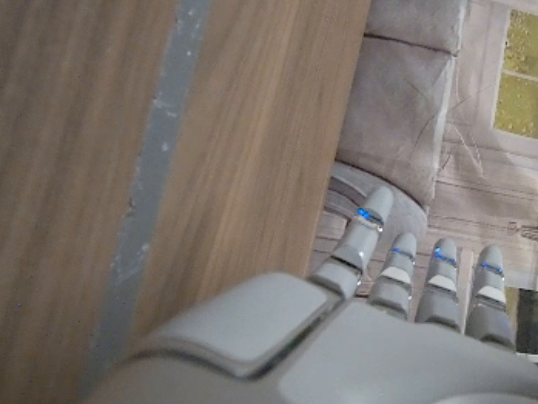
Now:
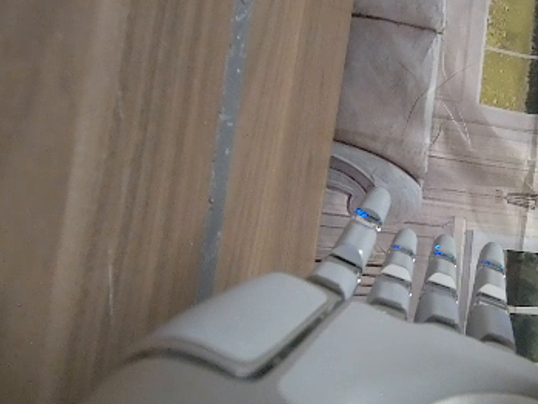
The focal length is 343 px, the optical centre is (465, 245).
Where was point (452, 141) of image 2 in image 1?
[462, 166]
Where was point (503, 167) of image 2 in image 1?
[517, 197]
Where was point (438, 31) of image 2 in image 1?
[453, 53]
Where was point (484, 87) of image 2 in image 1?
[499, 111]
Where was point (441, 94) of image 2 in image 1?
[453, 117]
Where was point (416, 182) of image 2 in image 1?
[422, 209]
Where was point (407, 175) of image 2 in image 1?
[412, 200]
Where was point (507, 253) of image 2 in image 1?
[519, 292]
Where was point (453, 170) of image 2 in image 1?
[463, 198]
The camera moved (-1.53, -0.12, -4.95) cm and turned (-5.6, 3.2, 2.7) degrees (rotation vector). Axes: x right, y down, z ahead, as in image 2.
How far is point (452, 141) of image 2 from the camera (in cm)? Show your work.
In image 1: (462, 166)
Lens distortion: small, but non-square pixels can throw off triangulation
Depth ≈ 49.5 cm
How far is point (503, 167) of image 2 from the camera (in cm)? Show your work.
In image 1: (517, 197)
Lens distortion: small, but non-square pixels can throw off triangulation
Depth ≈ 50.8 cm
